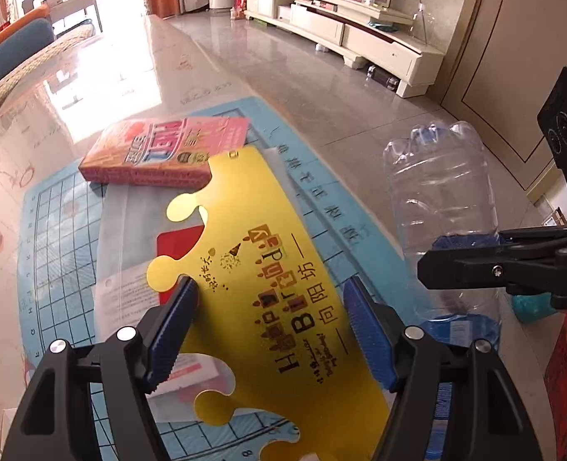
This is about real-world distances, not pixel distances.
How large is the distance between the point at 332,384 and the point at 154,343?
8.2 cm

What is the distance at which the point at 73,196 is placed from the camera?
20.9 cm

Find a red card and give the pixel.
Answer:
(178,248)

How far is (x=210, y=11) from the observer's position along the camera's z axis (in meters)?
2.185

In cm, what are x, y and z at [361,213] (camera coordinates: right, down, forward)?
(7.0, -1.5, 22.4)

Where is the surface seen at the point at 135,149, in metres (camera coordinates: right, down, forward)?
(-0.145, -0.078, 0.212)

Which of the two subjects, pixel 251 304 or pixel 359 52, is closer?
pixel 251 304

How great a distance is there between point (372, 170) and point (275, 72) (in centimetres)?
83.4

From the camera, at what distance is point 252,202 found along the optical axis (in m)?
0.137

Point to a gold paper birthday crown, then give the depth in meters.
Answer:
[270,269], 0.124 meters

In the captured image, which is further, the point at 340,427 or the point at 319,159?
the point at 319,159

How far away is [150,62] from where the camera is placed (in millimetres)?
379

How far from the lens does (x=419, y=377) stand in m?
0.057

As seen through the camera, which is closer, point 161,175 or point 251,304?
point 251,304

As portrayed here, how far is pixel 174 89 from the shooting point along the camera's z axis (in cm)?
31.7

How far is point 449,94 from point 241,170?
165.0 cm

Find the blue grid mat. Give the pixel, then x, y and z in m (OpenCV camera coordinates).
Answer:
[58,228], at (-0.231, 0.000, 0.188)

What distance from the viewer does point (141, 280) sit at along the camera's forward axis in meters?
0.175

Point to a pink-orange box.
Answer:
(166, 148)

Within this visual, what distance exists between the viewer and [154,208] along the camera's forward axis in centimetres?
21.0

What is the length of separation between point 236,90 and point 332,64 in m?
1.408
